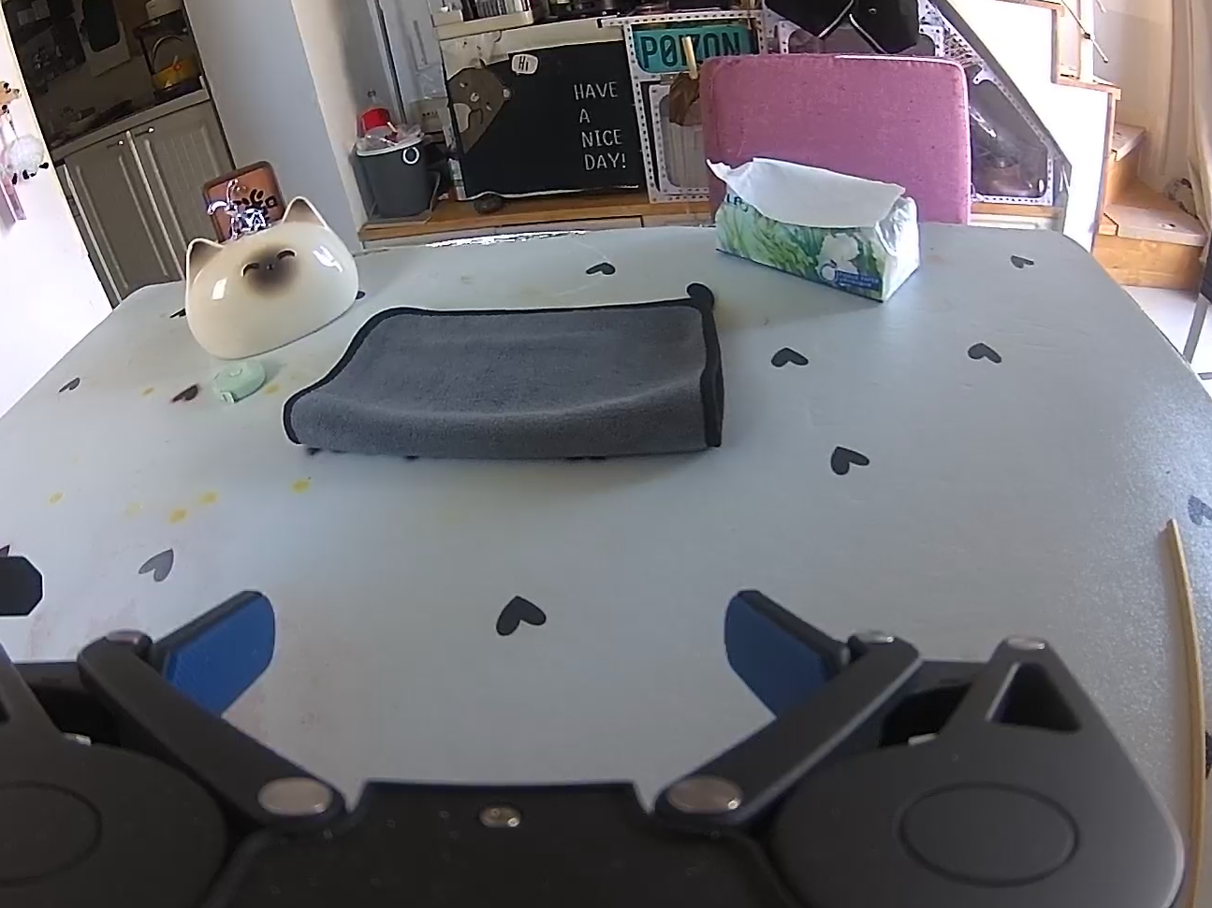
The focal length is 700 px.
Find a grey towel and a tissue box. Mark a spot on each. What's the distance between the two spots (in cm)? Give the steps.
Grey towel: pixel (555, 381), depth ≈ 48.2 cm
Tissue box: pixel (820, 224), depth ≈ 48.8 cm
Offset across the image ≈ 24.5 cm
Depth offset = 48.8 − 48.2 = 0.6 cm
Total distance = √(offset across the image² + depth offset²) = √(24.5² + 0.6²) = 24.5 cm
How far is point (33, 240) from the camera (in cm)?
114.3
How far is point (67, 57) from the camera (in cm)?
253.3
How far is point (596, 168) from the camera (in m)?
2.066
